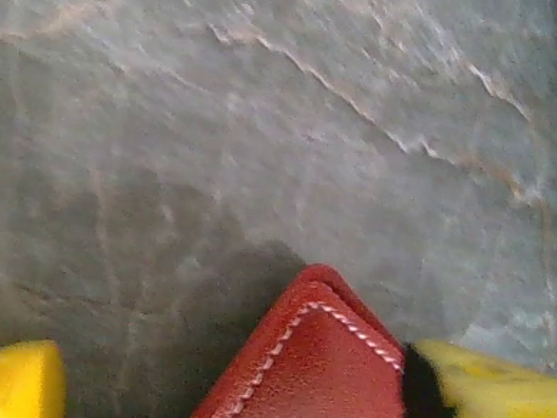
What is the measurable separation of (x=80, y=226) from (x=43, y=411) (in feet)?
0.10

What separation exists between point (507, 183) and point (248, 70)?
0.08 m

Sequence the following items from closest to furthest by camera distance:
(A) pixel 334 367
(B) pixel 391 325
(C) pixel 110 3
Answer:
(C) pixel 110 3
(A) pixel 334 367
(B) pixel 391 325

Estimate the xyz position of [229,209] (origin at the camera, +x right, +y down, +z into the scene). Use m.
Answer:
(-0.009, 0.000, 0.107)

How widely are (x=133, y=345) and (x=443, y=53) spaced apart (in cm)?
8.9

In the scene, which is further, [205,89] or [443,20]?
[443,20]

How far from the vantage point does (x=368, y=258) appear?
127 mm

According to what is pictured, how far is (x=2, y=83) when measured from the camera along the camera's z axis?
0.08 metres

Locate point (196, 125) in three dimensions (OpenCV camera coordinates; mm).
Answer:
(-15, -15, 100)

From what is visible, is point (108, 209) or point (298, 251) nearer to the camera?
point (108, 209)

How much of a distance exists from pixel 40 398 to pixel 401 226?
0.269 ft

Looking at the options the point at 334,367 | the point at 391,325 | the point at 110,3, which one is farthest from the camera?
the point at 391,325

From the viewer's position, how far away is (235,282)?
0.364 feet

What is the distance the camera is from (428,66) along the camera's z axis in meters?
0.12

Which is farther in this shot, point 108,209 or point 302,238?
point 302,238

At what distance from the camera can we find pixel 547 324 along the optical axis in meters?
0.17

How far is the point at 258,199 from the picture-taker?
4.32 inches

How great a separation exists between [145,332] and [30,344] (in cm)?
2.1

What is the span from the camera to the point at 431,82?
0.13 m

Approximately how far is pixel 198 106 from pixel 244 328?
4.5 centimetres

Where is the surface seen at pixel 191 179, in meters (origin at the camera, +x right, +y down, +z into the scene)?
(-0.016, -0.005, 0.102)

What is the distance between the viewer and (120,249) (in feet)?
0.32

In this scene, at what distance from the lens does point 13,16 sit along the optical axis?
81 millimetres
